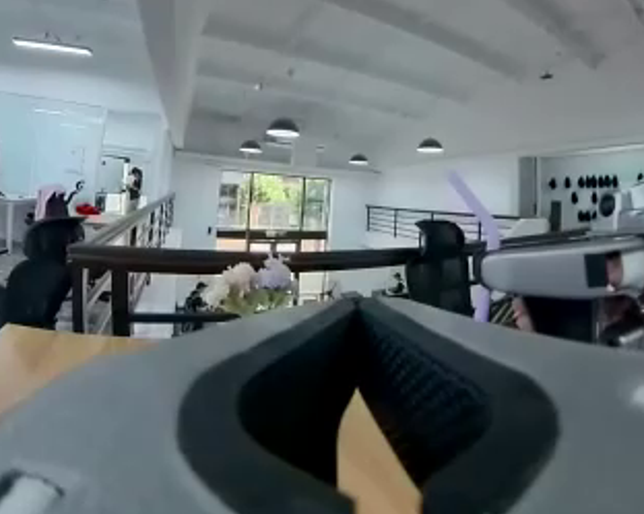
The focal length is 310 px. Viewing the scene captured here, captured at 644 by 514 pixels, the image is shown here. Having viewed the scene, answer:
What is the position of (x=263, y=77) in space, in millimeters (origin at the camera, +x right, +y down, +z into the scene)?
(-1206, -3324, 5206)

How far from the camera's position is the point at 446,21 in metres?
3.35

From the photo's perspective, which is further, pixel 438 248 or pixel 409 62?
pixel 409 62

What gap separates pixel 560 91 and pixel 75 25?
8.79 metres

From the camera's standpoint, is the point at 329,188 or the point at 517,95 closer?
the point at 517,95

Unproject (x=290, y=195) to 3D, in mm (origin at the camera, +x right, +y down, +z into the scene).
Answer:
(-756, -1402, 7155)

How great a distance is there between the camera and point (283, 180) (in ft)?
23.24

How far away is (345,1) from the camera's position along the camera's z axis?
299.7 cm

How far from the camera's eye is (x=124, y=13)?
129.92 inches

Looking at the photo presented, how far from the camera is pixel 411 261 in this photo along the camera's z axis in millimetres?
1280

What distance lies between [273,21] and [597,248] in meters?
4.91

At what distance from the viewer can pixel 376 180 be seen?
23.746ft

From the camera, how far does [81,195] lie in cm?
451.5

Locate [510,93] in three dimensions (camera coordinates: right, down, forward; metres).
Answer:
(3.868, -3.099, 4.997)

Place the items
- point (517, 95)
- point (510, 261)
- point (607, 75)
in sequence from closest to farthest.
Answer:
point (510, 261), point (607, 75), point (517, 95)

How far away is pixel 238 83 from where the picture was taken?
5.47m

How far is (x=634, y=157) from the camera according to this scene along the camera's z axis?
4335mm

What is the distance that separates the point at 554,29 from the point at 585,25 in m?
0.58

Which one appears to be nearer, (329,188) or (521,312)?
(521,312)

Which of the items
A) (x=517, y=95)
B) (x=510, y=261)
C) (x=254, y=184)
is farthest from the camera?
(x=254, y=184)

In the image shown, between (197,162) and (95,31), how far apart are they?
359.4 cm

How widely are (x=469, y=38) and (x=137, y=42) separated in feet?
18.07

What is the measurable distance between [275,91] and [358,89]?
5.674 feet
